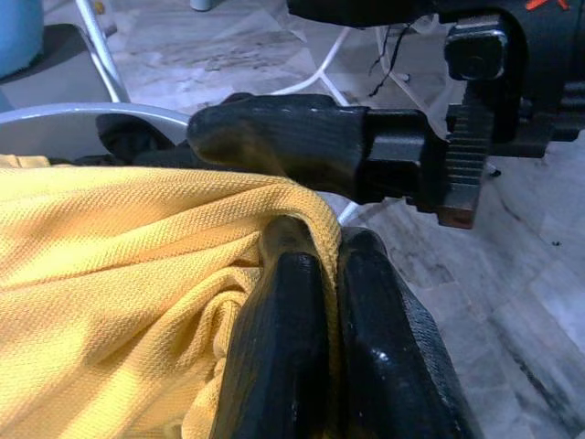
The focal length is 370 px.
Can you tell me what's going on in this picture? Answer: Black robotic gripper fingers are pinching a piece of yellow fabric above a marbled floor, with another black gripper close by.
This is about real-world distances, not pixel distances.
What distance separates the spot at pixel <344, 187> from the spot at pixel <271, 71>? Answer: 53.3 inches
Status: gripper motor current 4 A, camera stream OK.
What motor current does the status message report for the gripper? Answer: The gripper motor current is reported as 4 A.
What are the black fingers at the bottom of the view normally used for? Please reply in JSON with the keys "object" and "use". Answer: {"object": "black gripper fingers", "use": "grasping and holding things"}
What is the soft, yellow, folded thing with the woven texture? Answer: It is a piece of yellow fabric, possibly a garment.
